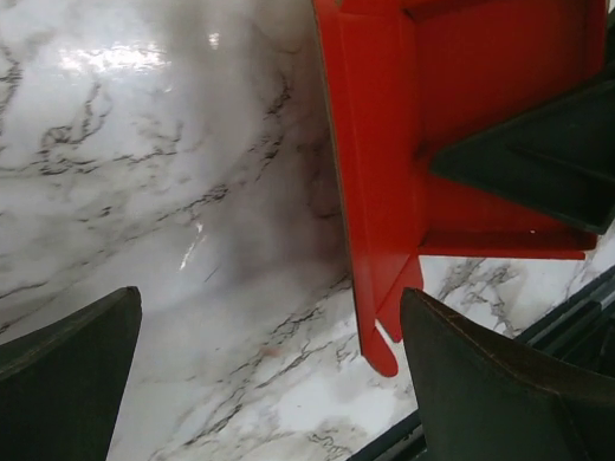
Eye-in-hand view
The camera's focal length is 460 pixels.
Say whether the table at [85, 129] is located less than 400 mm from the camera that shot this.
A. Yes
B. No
A
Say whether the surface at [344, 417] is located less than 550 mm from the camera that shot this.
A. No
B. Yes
B
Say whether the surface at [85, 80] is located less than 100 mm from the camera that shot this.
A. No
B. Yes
A
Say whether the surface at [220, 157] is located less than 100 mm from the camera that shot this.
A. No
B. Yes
A
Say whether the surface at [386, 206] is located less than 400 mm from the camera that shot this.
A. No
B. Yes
B
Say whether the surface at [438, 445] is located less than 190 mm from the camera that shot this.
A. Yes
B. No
A
